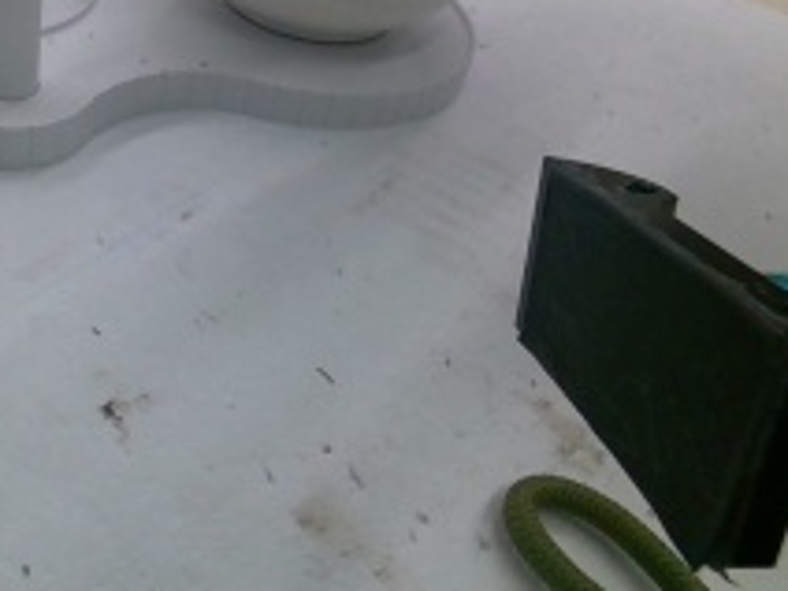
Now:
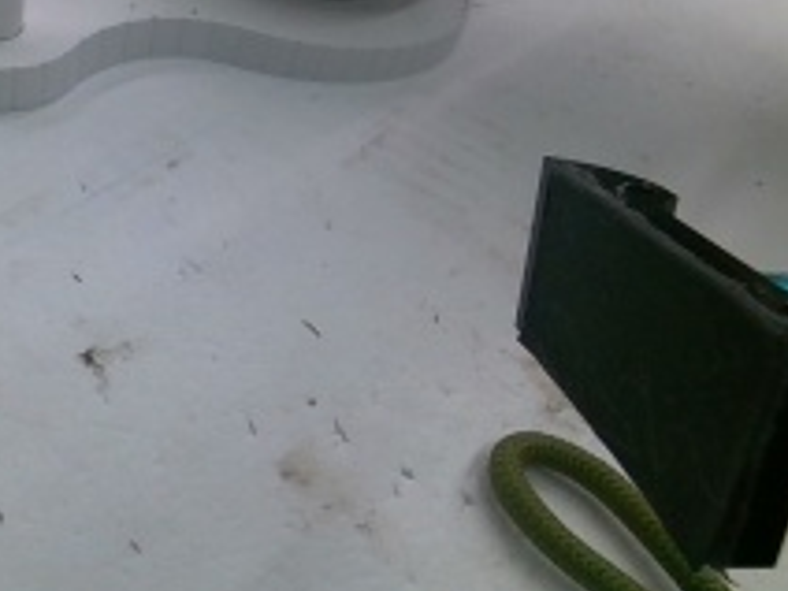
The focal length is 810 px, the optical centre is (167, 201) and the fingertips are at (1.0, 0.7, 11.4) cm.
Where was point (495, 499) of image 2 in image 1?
[510, 542]
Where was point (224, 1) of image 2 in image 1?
[233, 53]
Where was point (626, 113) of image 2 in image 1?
[632, 149]
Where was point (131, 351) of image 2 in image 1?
[150, 402]
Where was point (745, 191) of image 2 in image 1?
[753, 225]
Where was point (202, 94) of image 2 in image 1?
[214, 146]
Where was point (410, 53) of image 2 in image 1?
[417, 98]
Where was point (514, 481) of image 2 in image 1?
[529, 525]
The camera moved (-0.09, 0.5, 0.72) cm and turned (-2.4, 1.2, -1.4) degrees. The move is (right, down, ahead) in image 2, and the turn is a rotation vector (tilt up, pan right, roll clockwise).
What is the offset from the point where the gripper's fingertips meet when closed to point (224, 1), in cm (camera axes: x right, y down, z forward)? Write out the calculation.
In image 1: (233, 53)
Lens distortion: small
Without the rotation = (233, 53) rotated by (2.4, -1.2, 1.4) degrees = (220, 19)
Parallax in y = 19 − 1 = 18 px
Pixels from centre = 19 − 201 = -182 px
Depth = (focal length × move down − pixels from centre × move ahead) ÷ parallax = (810 × 0.5 − (-182) × 0.72) ÷ 18 = (405 − (-131.04)) ÷ 18 = 536.04 ÷ 18 = 29.8 cm
Right of the camera = (x − centre x) × depth ÷ focal length = (224 − 167) × 29.8 ÷ 810 = 2.1 cm
Down from the camera = (y − centre y) × depth ÷ focal length = (1 − 201) × 29.8 ÷ 810 = -7.4 cm
From the fingertips = (right, down, depth) − fingertips = (2.1, -7.4, 29.8) − (1.0, 0.7, 11.4) = (1.1, -8.1, 18.4) cm
Is that point where the fingertips would close? no
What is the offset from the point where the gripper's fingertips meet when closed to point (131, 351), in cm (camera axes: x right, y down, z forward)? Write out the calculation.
In image 1: (150, 402)
Lens distortion: small
Without the rotation = (150, 402) rotated by (2.4, -1.2, 1.4) degrees = (129, 366)
Parallax in y = 366 − 351 = 15 px
Pixels from centre = 366 − 201 = 165 px
Depth = (focal length × move down − pixels from centre × move ahead) ÷ parallax = (810 × 0.5 − 165 × 0.72) ÷ 15 = (405 − 118.8) ÷ 15 = 286.2 ÷ 15 = 19.1 cm
Right of the camera = (x − centre x) × depth ÷ focal length = (131 − 167) × 19.1 ÷ 810 = -0.8 cm
Down from the camera = (y − centre y) × depth ÷ focal length = (351 − 201) × 19.1 ÷ 810 = 3.5 cm
From the fingertips = (right, down, depth) − fingertips = (-0.8, 3.5, 19.1) − (1.0, 0.7, 11.4) = (-1.8, 2.8, 7.7) cm
Is that point where the fingertips would close? no
